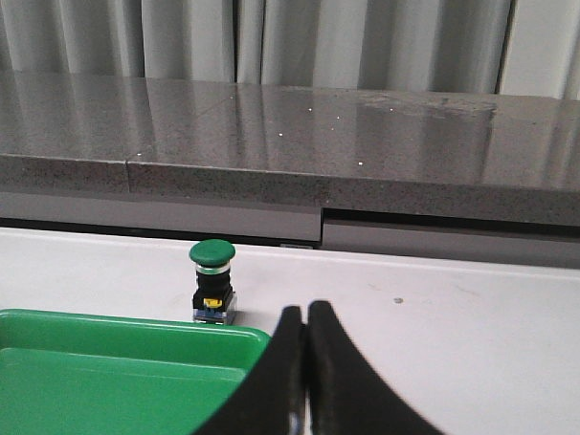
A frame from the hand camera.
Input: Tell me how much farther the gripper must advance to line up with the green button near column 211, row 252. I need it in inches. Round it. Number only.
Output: 10
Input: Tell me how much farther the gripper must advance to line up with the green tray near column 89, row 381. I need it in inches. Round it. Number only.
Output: 8
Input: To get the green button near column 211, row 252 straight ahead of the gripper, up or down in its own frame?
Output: down
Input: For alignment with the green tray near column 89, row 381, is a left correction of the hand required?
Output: yes
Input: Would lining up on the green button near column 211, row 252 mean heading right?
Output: no
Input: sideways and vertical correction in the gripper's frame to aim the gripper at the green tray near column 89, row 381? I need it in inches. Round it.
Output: 7 left; 7 down
